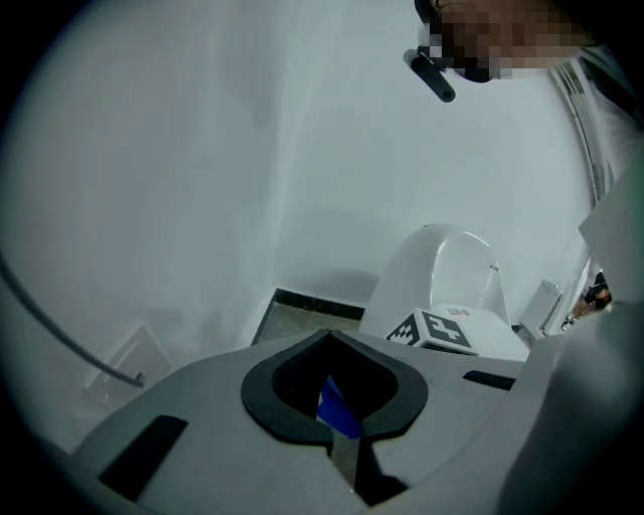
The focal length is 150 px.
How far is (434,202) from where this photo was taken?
0.568 meters

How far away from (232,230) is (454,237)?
1.635 ft

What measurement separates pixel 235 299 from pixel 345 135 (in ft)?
2.179

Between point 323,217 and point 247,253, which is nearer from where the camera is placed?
point 247,253

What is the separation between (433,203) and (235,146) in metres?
0.733

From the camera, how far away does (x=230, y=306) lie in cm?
34.5

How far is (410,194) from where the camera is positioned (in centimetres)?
56.2

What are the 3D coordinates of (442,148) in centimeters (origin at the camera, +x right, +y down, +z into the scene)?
(50.0, -46.1, 46.7)

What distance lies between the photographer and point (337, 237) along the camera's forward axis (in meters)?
0.648

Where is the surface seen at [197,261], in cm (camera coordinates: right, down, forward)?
(-20.8, 0.8, 20.7)

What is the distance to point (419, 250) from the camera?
0.318 metres

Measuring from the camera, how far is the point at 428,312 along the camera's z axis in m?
0.155

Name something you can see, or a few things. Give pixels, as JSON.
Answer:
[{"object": "blue cloth", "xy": [337, 410]}, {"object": "toilet", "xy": [443, 271]}]

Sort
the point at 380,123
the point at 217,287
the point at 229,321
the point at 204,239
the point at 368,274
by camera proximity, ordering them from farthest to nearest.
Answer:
the point at 368,274
the point at 380,123
the point at 229,321
the point at 217,287
the point at 204,239

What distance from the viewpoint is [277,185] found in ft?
1.571

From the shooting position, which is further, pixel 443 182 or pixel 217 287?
pixel 443 182

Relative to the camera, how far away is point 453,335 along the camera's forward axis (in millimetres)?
120

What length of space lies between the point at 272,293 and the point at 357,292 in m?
0.432
